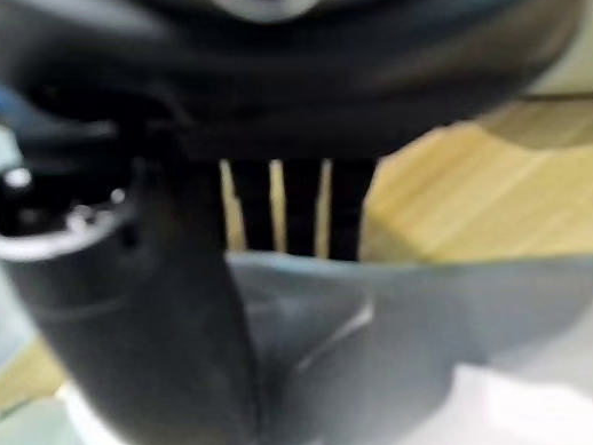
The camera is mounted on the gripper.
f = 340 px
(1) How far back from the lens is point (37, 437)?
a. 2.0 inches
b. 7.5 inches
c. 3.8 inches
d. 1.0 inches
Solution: b.
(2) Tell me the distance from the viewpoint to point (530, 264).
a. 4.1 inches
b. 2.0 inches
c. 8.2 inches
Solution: a.
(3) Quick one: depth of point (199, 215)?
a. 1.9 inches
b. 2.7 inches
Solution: b.
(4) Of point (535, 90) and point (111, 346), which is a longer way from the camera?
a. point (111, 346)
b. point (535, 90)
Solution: b.
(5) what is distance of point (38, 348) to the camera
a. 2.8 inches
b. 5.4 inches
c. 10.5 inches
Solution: c.
